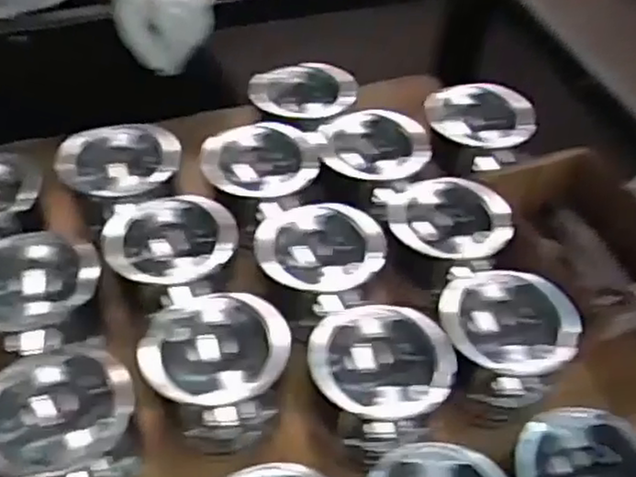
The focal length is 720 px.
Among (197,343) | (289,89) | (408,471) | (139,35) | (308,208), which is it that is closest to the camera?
(408,471)

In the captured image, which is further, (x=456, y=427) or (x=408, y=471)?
(x=456, y=427)

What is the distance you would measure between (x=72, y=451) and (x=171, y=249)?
0.25 m

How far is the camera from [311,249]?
73.7cm

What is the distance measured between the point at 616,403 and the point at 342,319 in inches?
13.50

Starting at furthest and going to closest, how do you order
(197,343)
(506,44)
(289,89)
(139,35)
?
(506,44)
(289,89)
(139,35)
(197,343)

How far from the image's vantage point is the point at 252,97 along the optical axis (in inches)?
33.94

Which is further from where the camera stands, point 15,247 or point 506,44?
point 506,44

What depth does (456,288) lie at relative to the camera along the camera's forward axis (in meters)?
0.65

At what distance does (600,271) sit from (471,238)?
5.39 inches

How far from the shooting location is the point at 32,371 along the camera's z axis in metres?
0.58

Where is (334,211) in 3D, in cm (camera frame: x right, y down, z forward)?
(1.6, -2.7, 71.1)

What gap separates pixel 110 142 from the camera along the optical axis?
76.8 cm

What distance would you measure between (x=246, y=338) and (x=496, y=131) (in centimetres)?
40.4

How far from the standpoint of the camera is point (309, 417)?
25.45 inches

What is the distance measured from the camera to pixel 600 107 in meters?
0.81

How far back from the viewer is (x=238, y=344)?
641 millimetres

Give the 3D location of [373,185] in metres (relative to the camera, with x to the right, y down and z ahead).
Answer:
(0.061, -0.058, 0.797)

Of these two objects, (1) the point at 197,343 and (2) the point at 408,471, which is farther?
(1) the point at 197,343

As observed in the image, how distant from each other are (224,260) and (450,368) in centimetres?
23.0

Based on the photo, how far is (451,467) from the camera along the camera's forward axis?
55.5 centimetres

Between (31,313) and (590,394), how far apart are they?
1.723ft

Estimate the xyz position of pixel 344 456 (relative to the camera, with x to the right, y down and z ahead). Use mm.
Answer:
(23, 189, 616)
